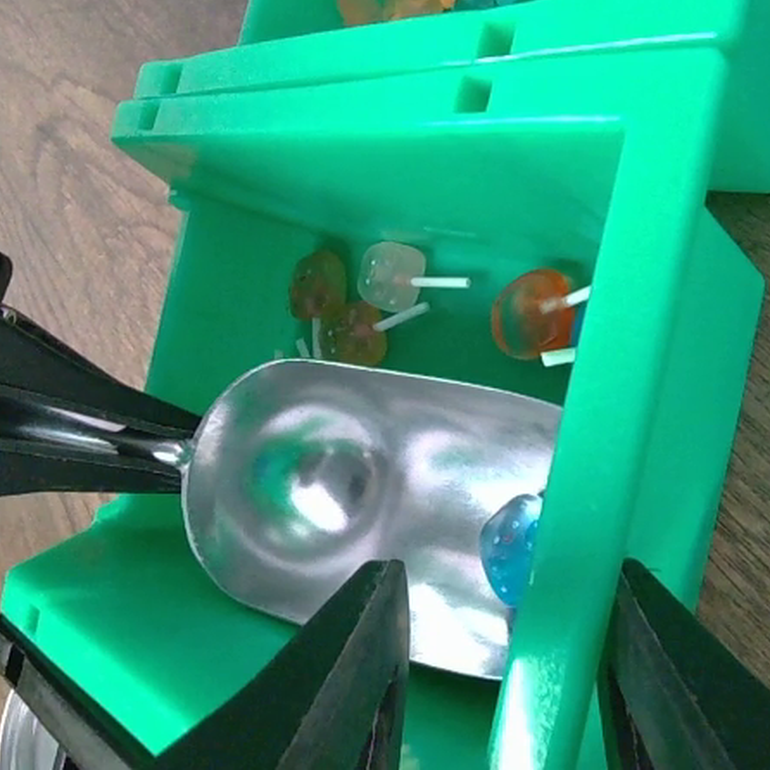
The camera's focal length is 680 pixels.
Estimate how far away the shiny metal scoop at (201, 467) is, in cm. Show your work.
Physical size ≈ 11.2 cm
Endpoints: (20, 426), (481, 532)
Apparent size = √((481 − 20)² + (532 − 426)²) = 473 px
Depth = focal length × physical size / apparent size = 680 × 11.2 / 473 = 16.1 cm
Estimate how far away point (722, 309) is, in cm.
12.7
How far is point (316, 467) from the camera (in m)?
0.163
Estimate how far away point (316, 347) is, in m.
0.213
